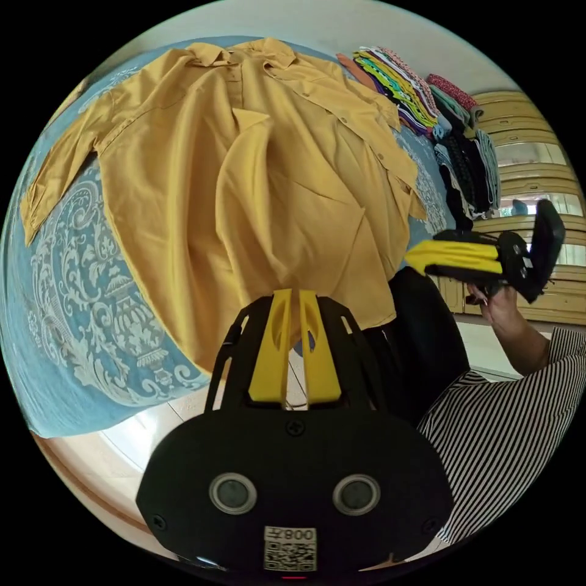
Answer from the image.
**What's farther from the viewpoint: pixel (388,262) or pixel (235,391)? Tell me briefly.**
Checking pixel (388,262) against pixel (235,391), the farther from the camera turns out to be pixel (388,262).

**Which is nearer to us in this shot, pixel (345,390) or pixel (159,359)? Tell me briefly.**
The nearer to the camera, of pixel (345,390) and pixel (159,359), is pixel (345,390).

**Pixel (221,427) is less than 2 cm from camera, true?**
No.

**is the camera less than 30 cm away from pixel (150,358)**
Yes.

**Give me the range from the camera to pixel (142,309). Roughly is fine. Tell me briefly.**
The camera is separated from pixel (142,309) by 15 cm.

